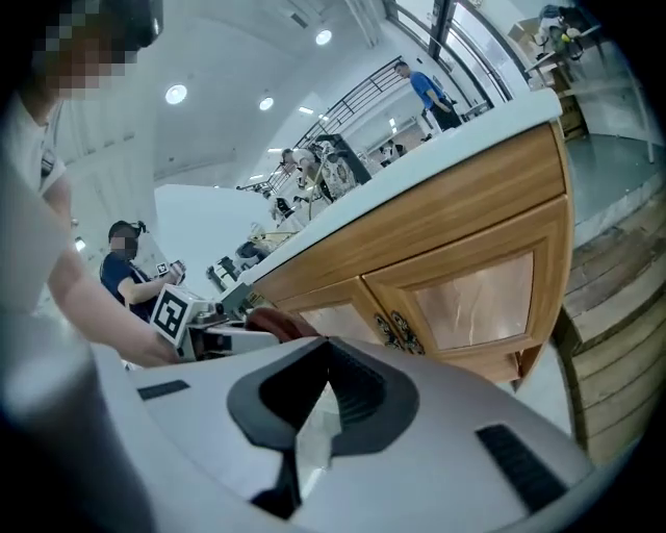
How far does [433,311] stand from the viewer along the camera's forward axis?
212 mm

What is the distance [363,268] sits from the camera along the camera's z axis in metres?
0.21

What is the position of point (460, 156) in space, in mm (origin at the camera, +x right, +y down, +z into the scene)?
(108, -90, 95)

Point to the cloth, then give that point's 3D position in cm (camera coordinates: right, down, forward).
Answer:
(276, 321), at (-7.0, 7.2, 18.6)

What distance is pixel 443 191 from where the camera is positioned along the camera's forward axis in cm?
11.9

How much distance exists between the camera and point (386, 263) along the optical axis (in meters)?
0.19

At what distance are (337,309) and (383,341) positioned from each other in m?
0.12

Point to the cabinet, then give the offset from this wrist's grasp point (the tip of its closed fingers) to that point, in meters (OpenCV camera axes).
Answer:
(469, 260), offset (0.161, -0.057, 0.036)

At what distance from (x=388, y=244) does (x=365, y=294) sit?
0.09m

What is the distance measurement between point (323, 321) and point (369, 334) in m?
0.11

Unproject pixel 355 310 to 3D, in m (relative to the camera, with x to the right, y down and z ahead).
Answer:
(0.042, 0.084, 0.273)

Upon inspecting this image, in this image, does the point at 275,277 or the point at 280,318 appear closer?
the point at 280,318

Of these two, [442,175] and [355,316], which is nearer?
[442,175]

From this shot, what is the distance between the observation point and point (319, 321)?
35.2cm

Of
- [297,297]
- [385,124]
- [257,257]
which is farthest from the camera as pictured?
[385,124]

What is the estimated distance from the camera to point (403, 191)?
0.443 feet

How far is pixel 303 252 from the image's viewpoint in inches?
9.25

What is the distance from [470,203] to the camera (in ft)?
0.37
